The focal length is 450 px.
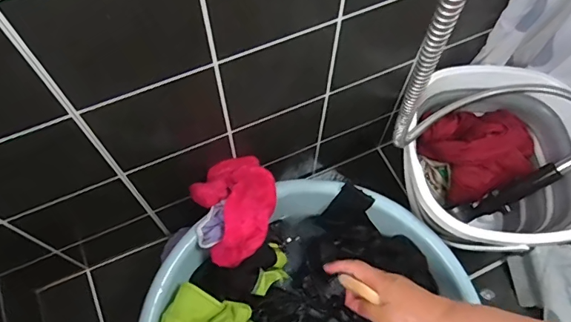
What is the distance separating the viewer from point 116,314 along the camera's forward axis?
782 mm

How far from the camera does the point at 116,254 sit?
841 millimetres

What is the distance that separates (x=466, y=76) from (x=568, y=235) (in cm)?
28.2

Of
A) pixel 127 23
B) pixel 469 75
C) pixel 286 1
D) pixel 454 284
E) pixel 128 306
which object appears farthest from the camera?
pixel 128 306

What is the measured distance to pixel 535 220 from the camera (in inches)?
29.49

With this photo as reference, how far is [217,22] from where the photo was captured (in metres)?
0.424

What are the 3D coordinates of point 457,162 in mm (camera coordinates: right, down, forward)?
(286, 2, 748)

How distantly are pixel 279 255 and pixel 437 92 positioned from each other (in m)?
0.368

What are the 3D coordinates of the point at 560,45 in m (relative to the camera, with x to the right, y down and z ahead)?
(0.387, -0.162, 0.630)

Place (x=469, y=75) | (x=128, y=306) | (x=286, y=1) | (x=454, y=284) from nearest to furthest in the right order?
(x=286, y=1) → (x=454, y=284) → (x=469, y=75) → (x=128, y=306)

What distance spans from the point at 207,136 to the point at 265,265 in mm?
210

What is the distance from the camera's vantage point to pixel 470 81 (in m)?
0.731

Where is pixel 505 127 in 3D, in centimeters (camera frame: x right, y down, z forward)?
(34.7, -5.3, 70.9)

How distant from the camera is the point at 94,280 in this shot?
79.8cm

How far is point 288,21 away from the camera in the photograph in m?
0.477

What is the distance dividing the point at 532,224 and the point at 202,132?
0.567 meters

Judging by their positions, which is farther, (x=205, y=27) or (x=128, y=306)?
(x=128, y=306)

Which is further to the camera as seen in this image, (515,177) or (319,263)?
(515,177)

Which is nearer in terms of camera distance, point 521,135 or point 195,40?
point 195,40

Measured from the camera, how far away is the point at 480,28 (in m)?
0.717

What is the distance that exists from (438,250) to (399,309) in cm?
14.9

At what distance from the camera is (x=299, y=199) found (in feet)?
2.300

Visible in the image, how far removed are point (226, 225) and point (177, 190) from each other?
0.789 ft
